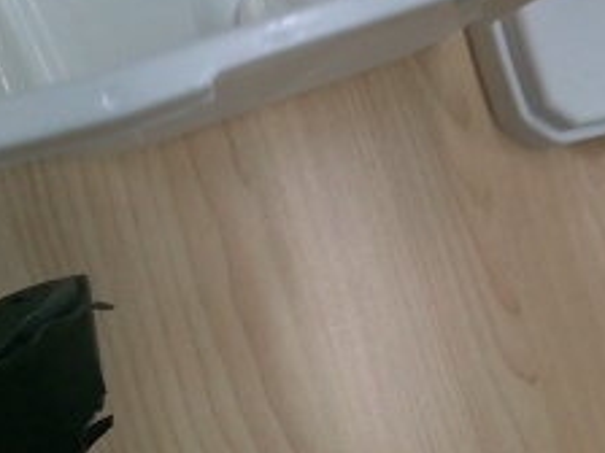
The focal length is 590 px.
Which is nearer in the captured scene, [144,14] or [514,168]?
[144,14]

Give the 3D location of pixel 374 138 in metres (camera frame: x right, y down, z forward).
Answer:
(0.029, -0.035, 0.234)

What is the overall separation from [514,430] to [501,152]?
0.122 meters

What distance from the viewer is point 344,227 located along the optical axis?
0.233 m

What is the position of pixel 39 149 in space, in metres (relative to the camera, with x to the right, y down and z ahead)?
(-0.044, -0.013, 0.102)

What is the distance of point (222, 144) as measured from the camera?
223 mm

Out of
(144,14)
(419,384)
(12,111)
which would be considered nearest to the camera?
(12,111)

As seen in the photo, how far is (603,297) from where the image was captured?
0.256 metres

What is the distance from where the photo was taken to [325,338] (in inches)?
9.13

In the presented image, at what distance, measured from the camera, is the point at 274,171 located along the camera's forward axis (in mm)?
227

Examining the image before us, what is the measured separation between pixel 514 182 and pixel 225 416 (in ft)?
0.502

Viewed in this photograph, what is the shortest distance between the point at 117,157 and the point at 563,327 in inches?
7.81

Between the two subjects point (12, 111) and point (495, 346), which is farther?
point (495, 346)

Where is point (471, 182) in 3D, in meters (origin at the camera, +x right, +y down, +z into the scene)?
(0.071, -0.018, 0.243)

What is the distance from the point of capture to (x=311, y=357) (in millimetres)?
231

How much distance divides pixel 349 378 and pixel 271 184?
84 mm

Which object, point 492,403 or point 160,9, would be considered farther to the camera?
point 492,403

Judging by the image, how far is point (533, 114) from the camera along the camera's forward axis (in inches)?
9.02

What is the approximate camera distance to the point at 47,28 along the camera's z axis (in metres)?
0.210

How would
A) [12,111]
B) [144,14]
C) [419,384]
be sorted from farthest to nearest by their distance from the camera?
[419,384] > [144,14] > [12,111]

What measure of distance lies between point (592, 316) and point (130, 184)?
0.204 meters

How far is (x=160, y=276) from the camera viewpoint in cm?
22.0

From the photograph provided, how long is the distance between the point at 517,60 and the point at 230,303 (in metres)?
0.144
